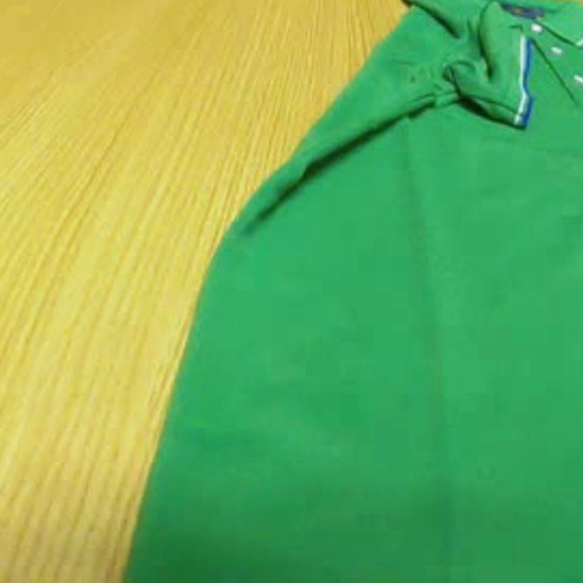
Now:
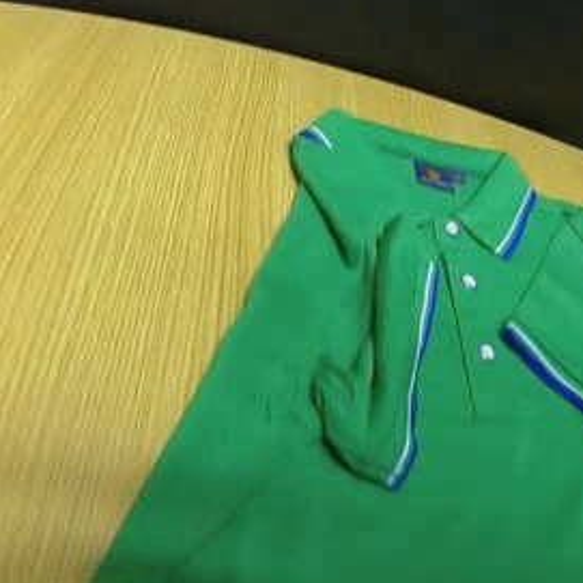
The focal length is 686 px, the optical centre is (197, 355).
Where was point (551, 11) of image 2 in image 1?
out of view
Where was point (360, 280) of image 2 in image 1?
[466, 39]
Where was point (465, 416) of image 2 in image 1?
[569, 105]
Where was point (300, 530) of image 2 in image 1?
[454, 140]
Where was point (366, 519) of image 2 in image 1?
[506, 141]
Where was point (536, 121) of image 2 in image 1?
out of view
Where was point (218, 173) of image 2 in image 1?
[347, 4]
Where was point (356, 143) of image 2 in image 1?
out of view
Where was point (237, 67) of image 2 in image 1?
out of view
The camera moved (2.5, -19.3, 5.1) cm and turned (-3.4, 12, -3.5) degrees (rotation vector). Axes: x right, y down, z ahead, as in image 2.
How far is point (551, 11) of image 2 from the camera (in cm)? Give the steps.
Match in image 1: out of view, so can't triangulate
Depth ≈ 42.1 cm
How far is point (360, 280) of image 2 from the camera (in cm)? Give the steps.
Match in image 1: (466, 39)
Lens distortion: too large to triangulate
Depth ≈ 32.6 cm
